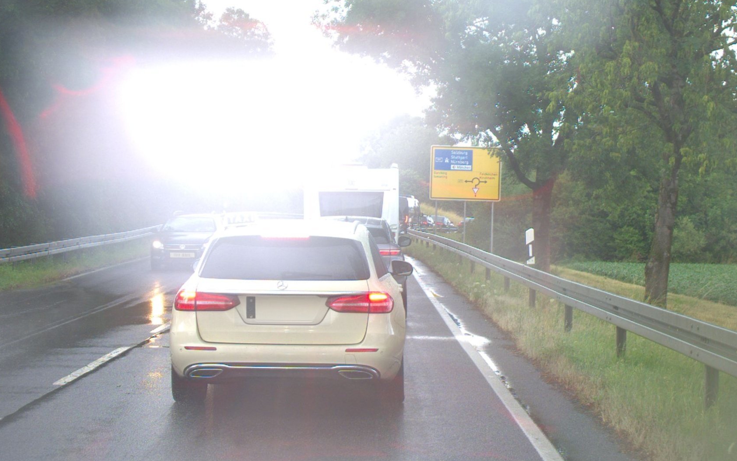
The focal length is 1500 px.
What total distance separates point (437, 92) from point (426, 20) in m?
2.10

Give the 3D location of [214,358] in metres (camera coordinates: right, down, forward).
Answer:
(-1.11, 0.92, 10.80)

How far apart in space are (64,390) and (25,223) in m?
26.5

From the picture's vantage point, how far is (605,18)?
2962 cm

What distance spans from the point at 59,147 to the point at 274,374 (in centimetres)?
3643

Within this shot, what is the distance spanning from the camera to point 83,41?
127 feet

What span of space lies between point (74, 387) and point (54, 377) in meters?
0.72

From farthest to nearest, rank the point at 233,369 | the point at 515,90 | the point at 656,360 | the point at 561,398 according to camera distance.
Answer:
the point at 515,90 > the point at 656,360 > the point at 561,398 > the point at 233,369

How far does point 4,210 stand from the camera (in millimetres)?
38975

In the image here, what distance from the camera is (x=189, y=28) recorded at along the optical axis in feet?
183

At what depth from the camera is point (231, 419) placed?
431 inches

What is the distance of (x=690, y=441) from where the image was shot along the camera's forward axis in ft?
32.1

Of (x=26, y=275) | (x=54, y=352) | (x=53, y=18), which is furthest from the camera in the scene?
(x=53, y=18)

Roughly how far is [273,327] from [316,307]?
341mm

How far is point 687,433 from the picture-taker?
10078 millimetres

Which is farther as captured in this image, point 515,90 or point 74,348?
point 515,90

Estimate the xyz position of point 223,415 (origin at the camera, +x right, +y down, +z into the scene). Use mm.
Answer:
(-1044, 1324, 10787)

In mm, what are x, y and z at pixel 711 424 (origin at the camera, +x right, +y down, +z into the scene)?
(2392, 1345, 10404)

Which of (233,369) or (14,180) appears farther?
(14,180)

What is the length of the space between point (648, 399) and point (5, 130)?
2822 cm

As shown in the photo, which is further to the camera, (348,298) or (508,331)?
(508,331)

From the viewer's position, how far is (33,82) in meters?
37.1

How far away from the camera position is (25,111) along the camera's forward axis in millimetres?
37445
